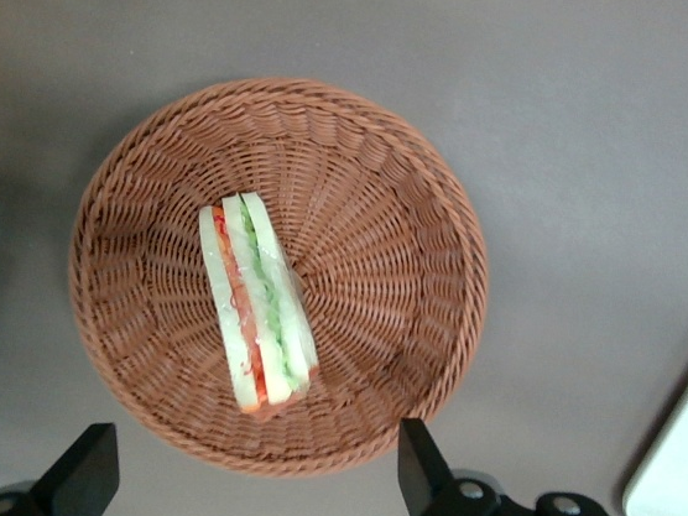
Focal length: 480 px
Please report the distance between the lens and pixel 547,245. (Unit: centimeters) A rough figure will do.
Answer:
39
Depth check: is the sandwich near 259,303 in front of the tray near 684,491 from the camera's point of view?
Answer:
Yes
How far is pixel 514,31 from where the picture was taken, in centimeters? A rough figure will do.
Answer:
35
What distance separates the basket near 399,269 from the camera, in centimeters? A rough figure will do.
Answer:
37
Compute the depth of pixel 240,163 in camera coordinates. (Unit: centimeters) A rough figure will do.
Answer:
35
What distance separates the basket near 399,269 from the tray near 684,491, in centimeters? A rough figure will do.
Answer:
34
If I'm looking through this camera, how far away is pixel 389,293, in centimeters? A rough figure will do.
Answer:
38
How much distance separates the camera from pixel 165,353, in centimeters? A rough figure will do.
Answer:
38
